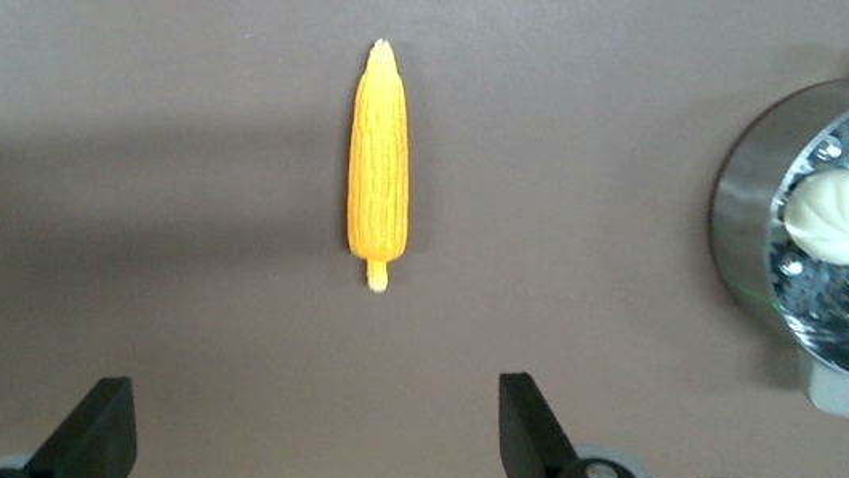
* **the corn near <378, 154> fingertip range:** 337 millimetres
